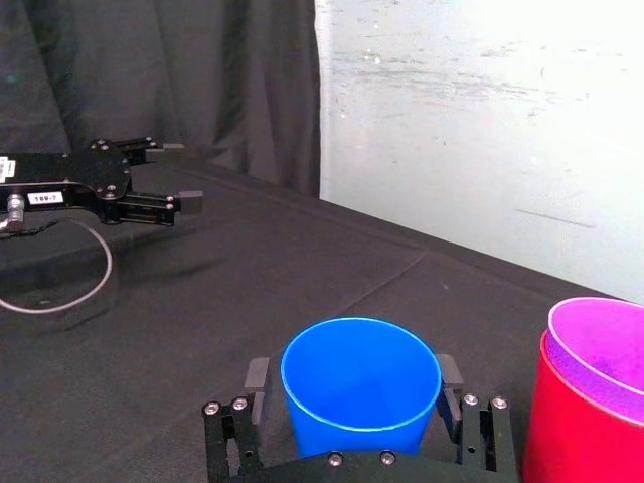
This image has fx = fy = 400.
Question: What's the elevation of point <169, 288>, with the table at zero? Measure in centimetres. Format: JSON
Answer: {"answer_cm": 0.0}

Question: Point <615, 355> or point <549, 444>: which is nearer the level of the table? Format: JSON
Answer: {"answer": "point <549, 444>"}

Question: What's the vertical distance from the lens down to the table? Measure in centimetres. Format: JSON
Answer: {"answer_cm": 19.5}

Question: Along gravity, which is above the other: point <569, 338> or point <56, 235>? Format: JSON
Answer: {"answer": "point <569, 338>"}

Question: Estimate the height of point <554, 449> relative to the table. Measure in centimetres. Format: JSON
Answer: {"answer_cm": 4.6}

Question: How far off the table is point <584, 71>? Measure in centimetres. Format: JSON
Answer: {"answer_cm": 17.4}

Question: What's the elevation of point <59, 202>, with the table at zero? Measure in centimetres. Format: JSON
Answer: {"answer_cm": 9.2}

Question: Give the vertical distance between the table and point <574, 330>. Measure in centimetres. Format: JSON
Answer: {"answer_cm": 7.8}

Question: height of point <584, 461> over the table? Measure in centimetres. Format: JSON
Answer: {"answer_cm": 5.1}

